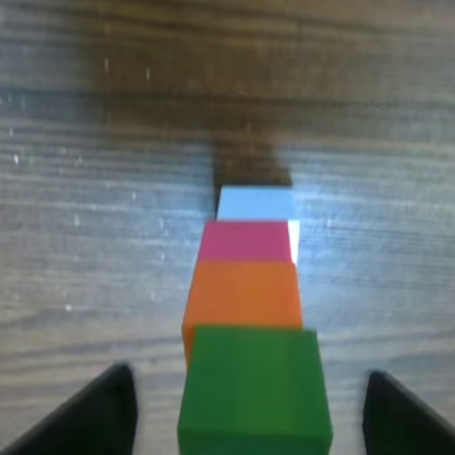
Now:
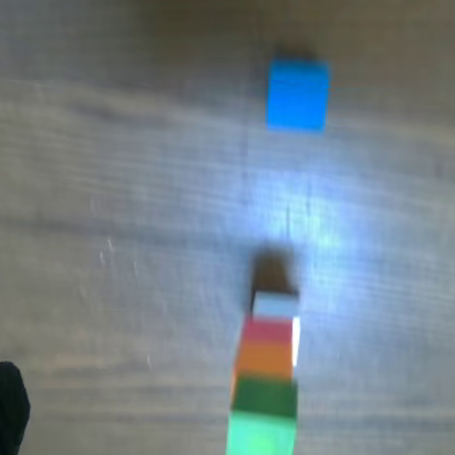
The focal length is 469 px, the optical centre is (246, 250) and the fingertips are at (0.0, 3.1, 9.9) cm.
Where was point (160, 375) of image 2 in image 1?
[91, 329]
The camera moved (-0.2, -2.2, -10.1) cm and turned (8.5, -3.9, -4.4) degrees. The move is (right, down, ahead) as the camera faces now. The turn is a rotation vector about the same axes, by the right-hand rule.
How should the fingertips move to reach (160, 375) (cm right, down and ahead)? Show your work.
Match in image 1: (91, 329)
Lens distortion: small
With the camera's turn undone = (91, 329) rotated by (-8.5, 3.9, 4.4) degrees = (113, 389)
Disparity in x = 113 − 160 = -47 px
Pixels from centre = 113 − 246 = -133 px
Depth = (focal length × move right − pixels from centre × move ahead) / disparity = (469 × (-0.2) − (-133) × (-10.1)) / (-47) = (-93.8 − 1343.3) / (-47) = -1437.1 / (-47) = 30.6 cm
Right of the camera = (x − centre x) × depth / focal length = (160 − 246) × 30.6 / 469 = -5.6 cm
Down from the camera = (y − centre y) × depth / focal length = (375 − 250) × 30.6 / 469 = 8.2 cm
From the fingertips = (right, down, depth) − fingertips = (-5.6, 8.2, 30.6) − (0.0, 3.1, 9.9) = (-5.6, 5.1, 20.7) cm
Between the fingers? no
